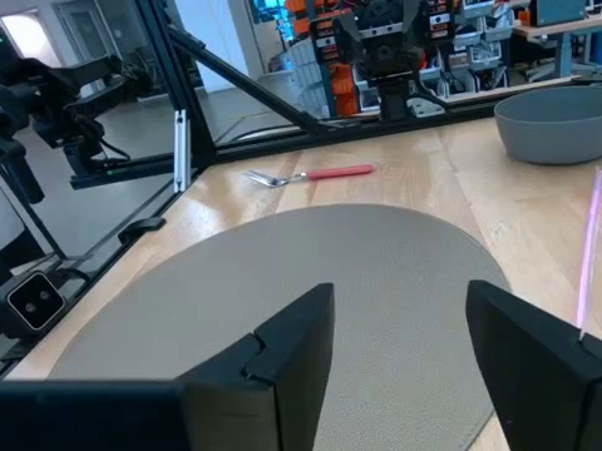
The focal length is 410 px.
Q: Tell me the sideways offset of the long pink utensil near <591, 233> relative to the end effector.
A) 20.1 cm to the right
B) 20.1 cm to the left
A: A
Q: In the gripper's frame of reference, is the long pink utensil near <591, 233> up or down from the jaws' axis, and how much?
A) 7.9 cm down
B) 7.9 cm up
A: A
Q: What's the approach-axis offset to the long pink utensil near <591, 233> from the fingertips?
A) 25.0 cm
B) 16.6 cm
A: A
